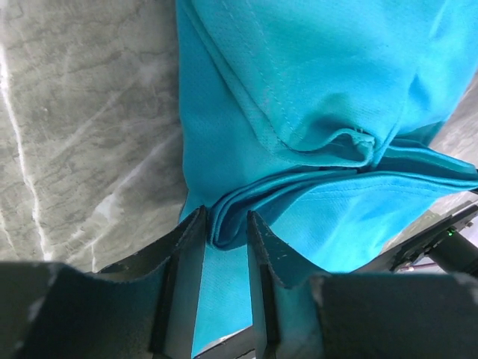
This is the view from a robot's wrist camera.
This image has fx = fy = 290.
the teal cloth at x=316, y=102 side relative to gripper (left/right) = Right.
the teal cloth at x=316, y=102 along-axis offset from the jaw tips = 3.2 centimeters.
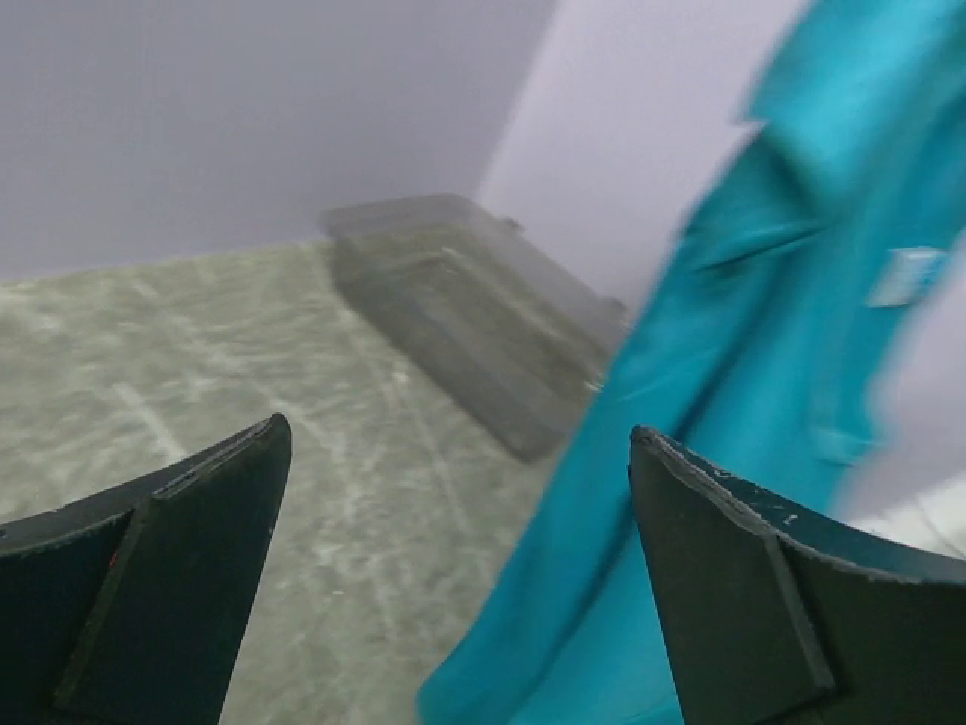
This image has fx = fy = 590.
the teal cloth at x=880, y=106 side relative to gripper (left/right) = Right.
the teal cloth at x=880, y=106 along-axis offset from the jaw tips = 10.3 centimeters.
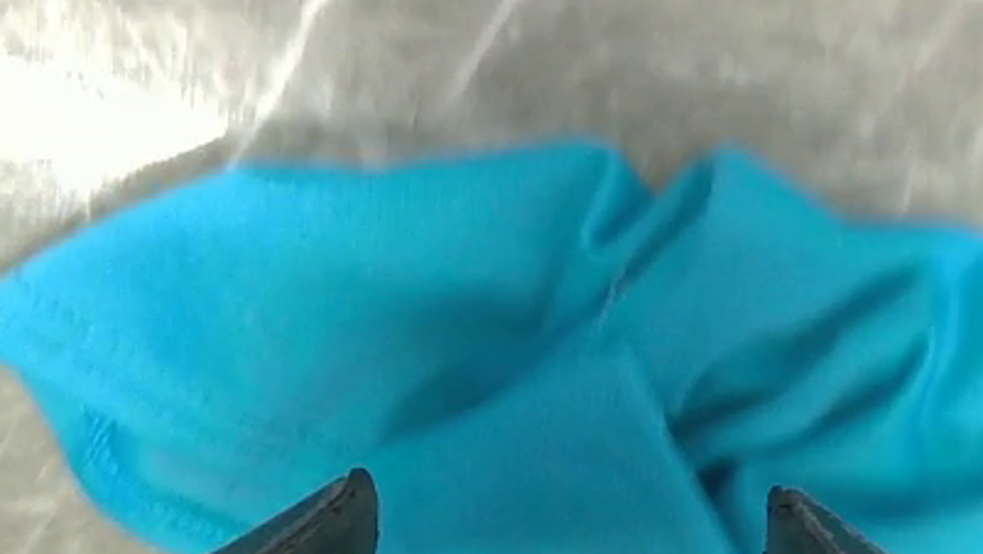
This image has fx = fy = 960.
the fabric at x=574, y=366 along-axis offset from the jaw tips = 4.5 centimeters.
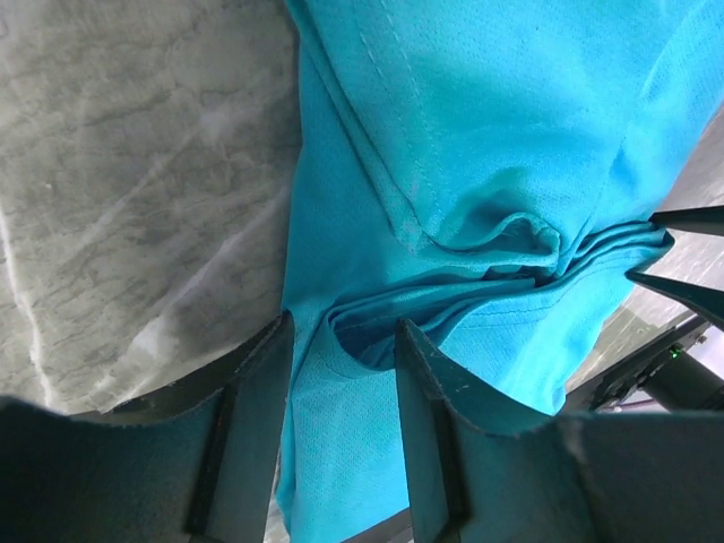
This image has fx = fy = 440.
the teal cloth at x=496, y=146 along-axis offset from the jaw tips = 3.2 centimeters.
